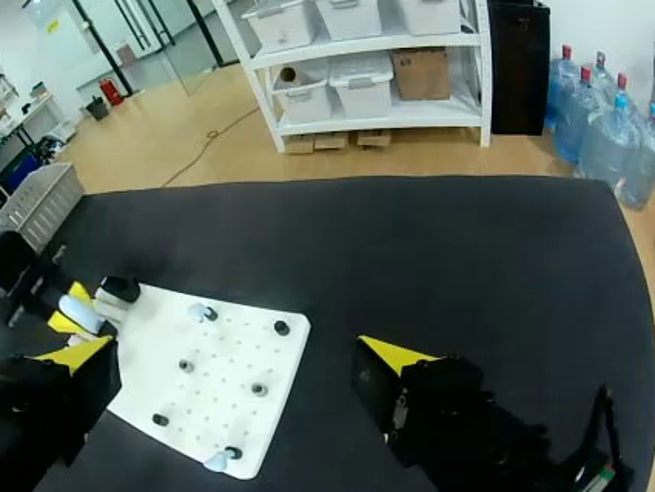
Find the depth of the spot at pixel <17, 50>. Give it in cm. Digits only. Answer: 209.5
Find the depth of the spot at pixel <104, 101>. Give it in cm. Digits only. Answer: 335.1
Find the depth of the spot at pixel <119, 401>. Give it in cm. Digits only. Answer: 26.2
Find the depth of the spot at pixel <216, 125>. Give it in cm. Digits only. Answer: 223.6
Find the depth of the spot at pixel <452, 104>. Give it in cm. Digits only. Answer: 152.0
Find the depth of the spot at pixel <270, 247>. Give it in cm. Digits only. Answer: 36.8
